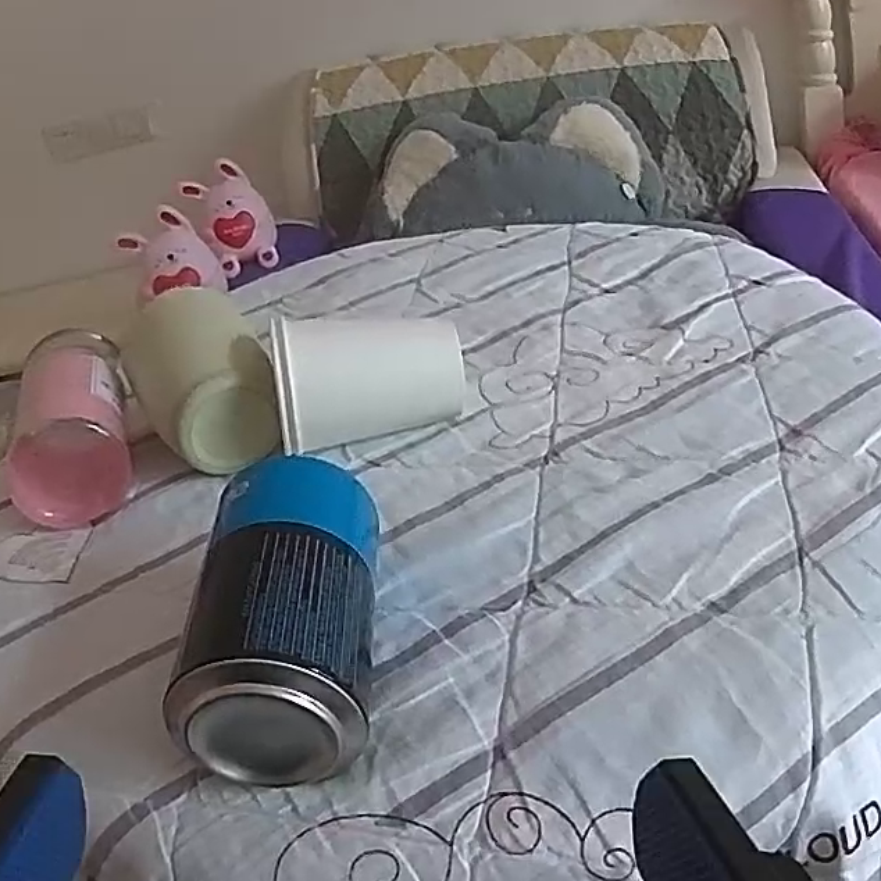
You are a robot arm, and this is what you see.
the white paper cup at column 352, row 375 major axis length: 0.093m.
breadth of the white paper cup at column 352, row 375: 0.058m.
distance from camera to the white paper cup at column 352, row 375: 0.410m.
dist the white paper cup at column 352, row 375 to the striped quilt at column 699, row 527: 0.179m.
